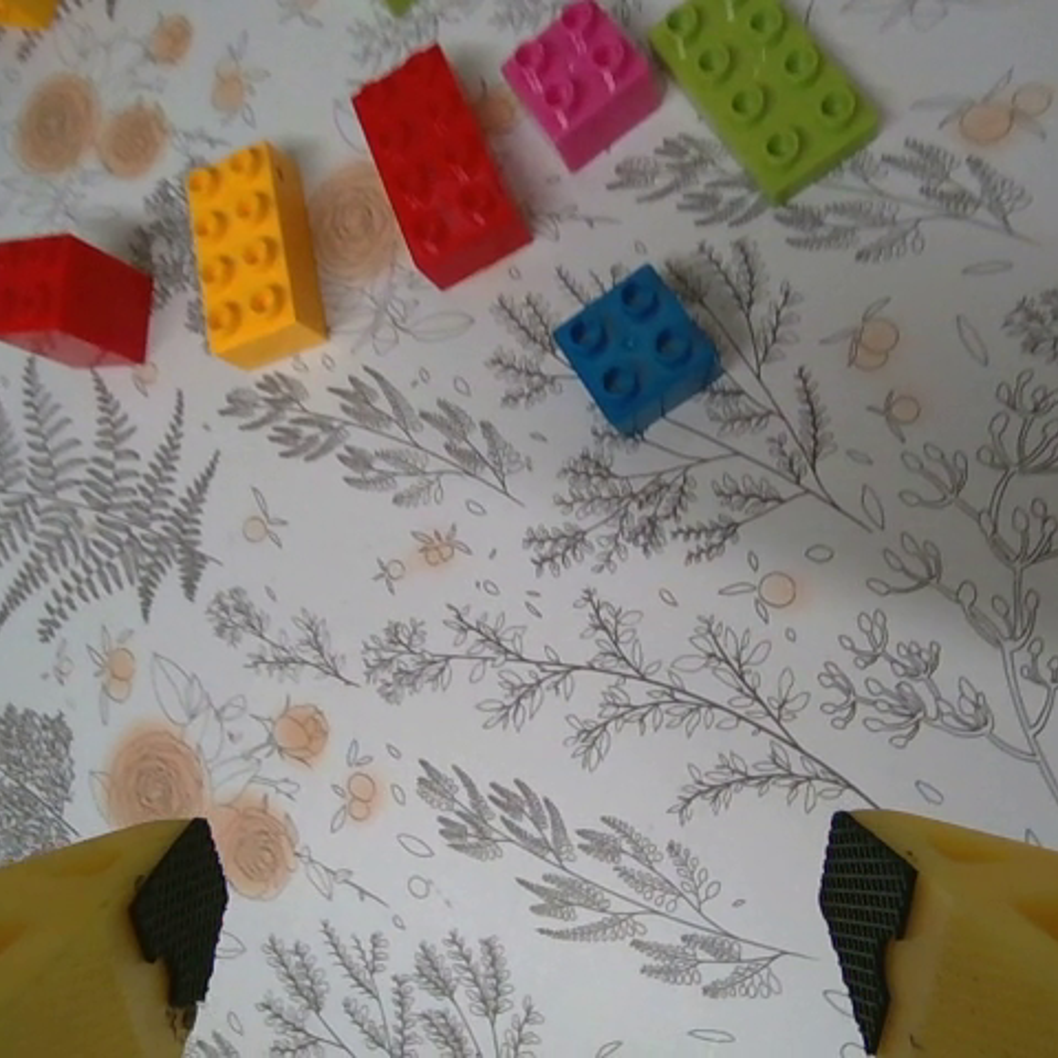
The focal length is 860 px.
**Which side of the light green brick at <754, 71> is the midpoint between the light green brick at <754, 71> and the magenta brick at <583, 78>, left or right?**
left

**Seen by the camera, which item is not farther right, the light green brick at <754, 71> or the magenta brick at <583, 78>?**
the magenta brick

